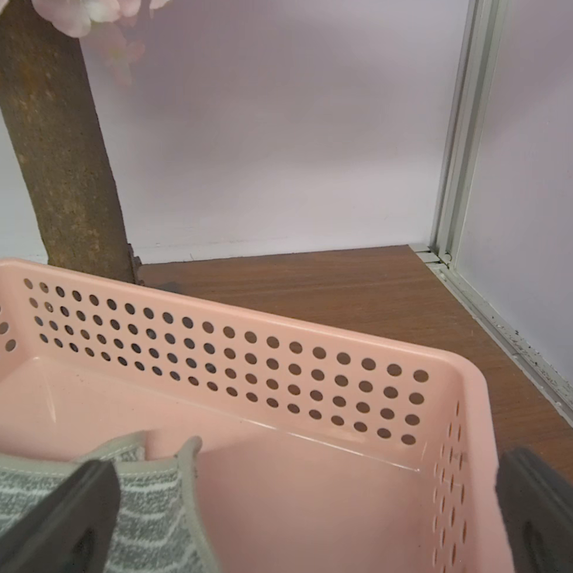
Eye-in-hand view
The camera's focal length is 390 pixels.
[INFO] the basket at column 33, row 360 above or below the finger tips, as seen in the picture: Above
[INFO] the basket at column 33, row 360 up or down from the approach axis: Down
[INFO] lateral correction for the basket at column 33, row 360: Left 0.20 meters
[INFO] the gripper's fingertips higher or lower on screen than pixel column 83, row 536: Higher
